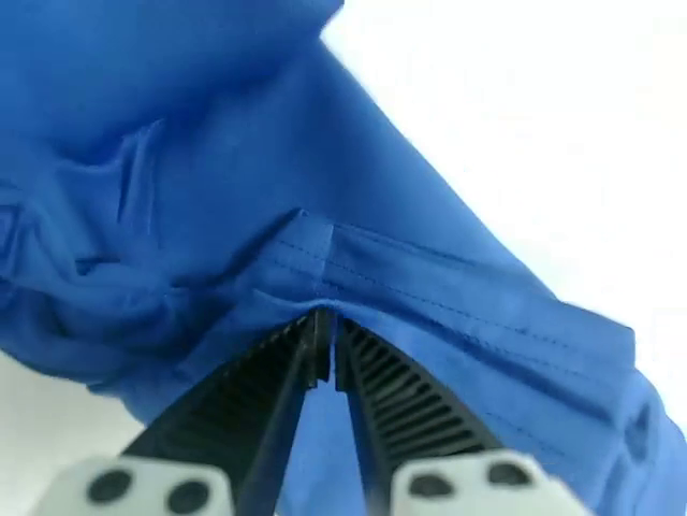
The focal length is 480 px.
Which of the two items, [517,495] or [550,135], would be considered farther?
[550,135]

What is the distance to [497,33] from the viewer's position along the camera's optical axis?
0.152m

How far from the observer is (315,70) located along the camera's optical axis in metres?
0.147

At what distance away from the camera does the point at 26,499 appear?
0.149m

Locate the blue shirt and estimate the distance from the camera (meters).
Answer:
(215, 183), 0.148 meters

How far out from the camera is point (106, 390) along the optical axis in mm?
144

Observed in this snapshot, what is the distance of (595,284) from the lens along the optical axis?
0.159 metres

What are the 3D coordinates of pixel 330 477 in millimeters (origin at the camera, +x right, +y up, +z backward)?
(-8, -67, -148)

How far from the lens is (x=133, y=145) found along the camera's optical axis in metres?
0.145

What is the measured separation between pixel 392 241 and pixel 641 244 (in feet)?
0.274

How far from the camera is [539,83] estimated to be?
15.4cm

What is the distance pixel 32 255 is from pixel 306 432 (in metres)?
0.092

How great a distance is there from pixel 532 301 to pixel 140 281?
118 millimetres

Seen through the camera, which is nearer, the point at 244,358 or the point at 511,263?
the point at 244,358

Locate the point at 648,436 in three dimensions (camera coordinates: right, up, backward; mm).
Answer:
(90, -55, -148)

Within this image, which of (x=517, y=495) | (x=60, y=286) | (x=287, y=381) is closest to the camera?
(x=517, y=495)

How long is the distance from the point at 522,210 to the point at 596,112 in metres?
0.039

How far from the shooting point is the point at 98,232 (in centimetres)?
14.2
